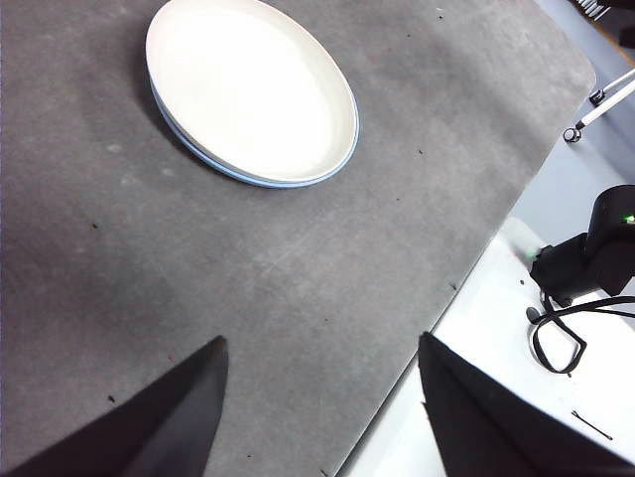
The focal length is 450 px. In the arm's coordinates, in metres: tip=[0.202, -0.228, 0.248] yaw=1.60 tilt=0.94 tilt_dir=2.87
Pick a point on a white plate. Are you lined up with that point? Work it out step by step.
White plate: pixel (245, 83)
Where the gripper would land if lowered vertically: (200, 440)
Gap right in the picture: about -0.003 m
Gap up in the picture: about 0.317 m
Picture right, in the arm's axes = (cos(yaw), sin(yaw)) = (cos(1.60), sin(1.60)) = (-0.029, 1.000)
Picture up, in the arm's axes = (-sin(yaw), cos(yaw)) = (-1.000, -0.029)
Move = gap right * picture right + gap up * picture up = -0.003 * (-0.029, 1.000) + 0.317 * (-1.000, -0.029) = (-0.317, -0.012) m
Target = tip + move = (0.202, -0.228) + (-0.317, -0.012) = (-0.115, -0.240) m
Distance to move = sqrt((-0.317)^2 + (-0.012)^2) = 0.317 m
Lined up (within 0.02 m)? 0.317 >= 0.02, so no
